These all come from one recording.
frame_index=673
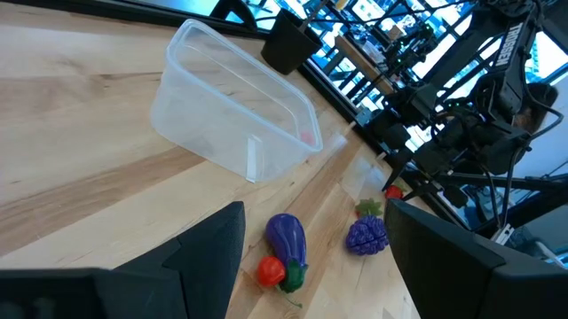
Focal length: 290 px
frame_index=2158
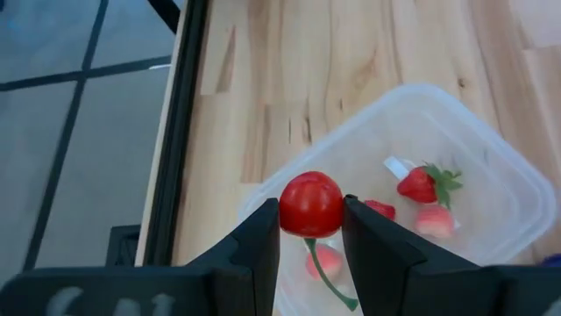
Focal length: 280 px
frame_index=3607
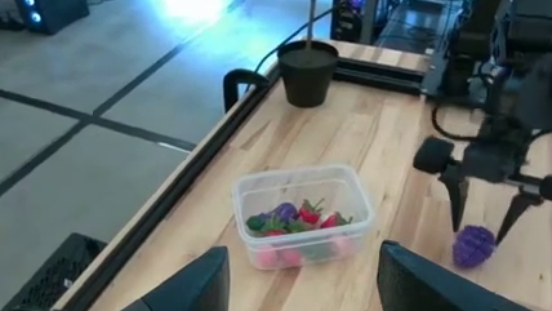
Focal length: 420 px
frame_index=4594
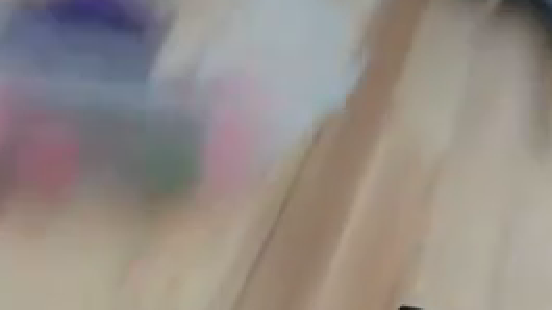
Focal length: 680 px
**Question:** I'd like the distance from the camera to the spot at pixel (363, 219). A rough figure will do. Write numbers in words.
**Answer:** Three hundred eighty-three millimetres

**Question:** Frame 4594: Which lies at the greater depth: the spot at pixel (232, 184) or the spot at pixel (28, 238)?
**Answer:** The spot at pixel (232, 184)

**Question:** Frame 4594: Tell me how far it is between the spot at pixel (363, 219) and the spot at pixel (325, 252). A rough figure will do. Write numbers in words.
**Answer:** Forty-five millimetres

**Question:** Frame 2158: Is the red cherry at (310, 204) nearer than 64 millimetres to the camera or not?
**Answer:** No

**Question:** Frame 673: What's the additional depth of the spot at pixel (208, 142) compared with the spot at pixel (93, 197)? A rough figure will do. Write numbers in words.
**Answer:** Eighty millimetres

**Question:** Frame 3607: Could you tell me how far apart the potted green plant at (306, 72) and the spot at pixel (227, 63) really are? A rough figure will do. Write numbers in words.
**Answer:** Two thousand one hundred fifty-eight millimetres

